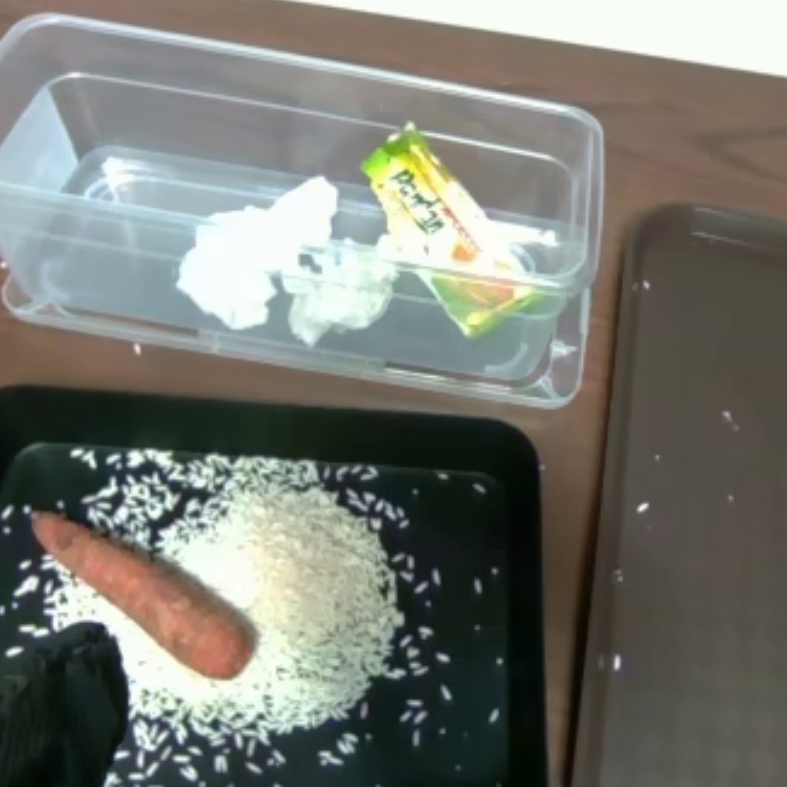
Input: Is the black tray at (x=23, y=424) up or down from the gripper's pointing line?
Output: down
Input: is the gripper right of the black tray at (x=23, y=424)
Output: yes
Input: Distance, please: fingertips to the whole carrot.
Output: ~28.0 centimeters
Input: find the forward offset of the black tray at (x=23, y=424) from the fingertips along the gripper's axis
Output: ~26.2 centimeters
